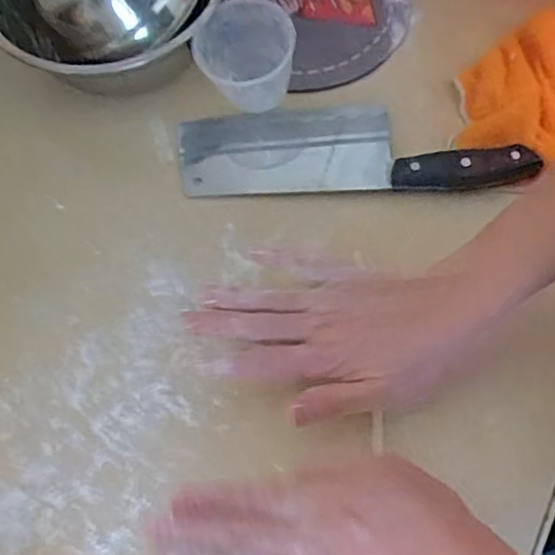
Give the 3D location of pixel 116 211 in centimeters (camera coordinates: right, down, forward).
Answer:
(-11.9, -4.9, 49.4)

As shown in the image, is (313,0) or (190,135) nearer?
(190,135)

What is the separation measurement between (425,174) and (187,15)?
0.708 feet

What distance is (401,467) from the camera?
328 millimetres

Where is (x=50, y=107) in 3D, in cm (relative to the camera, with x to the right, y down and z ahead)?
(-18.2, -13.7, 53.9)

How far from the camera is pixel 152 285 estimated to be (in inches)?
18.38

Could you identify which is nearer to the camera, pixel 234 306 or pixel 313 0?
pixel 234 306

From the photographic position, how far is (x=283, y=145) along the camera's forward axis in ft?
1.669

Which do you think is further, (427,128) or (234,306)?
(427,128)

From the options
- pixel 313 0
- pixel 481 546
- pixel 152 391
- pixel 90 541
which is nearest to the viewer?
pixel 481 546

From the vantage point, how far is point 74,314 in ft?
1.513

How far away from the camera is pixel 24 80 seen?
531 mm

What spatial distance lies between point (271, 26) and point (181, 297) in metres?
0.220

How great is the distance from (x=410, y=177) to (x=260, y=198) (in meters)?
0.115

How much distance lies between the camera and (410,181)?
18.90 inches

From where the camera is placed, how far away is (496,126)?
0.493 meters

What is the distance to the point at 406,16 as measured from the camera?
56.2 centimetres

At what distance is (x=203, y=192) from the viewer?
49.7 cm

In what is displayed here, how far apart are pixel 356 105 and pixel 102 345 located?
270 millimetres

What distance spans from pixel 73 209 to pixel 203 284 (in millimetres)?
120

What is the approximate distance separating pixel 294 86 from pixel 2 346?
0.302m

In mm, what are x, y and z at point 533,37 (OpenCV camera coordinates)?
(215, -202, 526)

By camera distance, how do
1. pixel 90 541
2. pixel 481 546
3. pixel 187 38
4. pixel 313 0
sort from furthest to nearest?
pixel 313 0, pixel 187 38, pixel 90 541, pixel 481 546
